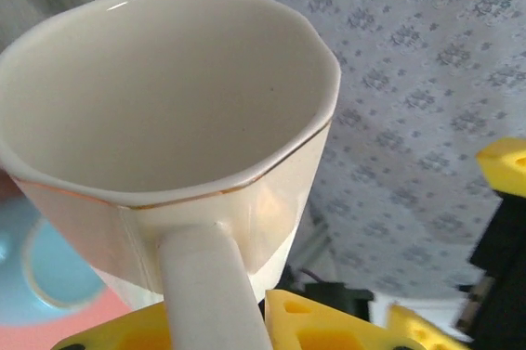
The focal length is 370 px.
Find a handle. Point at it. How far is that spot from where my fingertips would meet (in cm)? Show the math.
Where the fingertips would meet: at (238, 309), depth: about 9.3 cm
Handle: at (210, 302), depth: about 5.9 cm
Forward = object depth - fingertip depth = 5.9 - 9.3 = -3.4 cm
Right of the fingertips: about -0.5 cm
Down from the fingertips: about -1.4 cm
Total distance = sqrt(forward^2 + right^2 + down^2) = sqrt((-3.4)^2 + (-0.5)^2 + (-1.4)^2) = 3.7 cm
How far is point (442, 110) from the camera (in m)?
0.634
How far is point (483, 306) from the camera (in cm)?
23.7
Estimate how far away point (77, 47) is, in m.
0.105
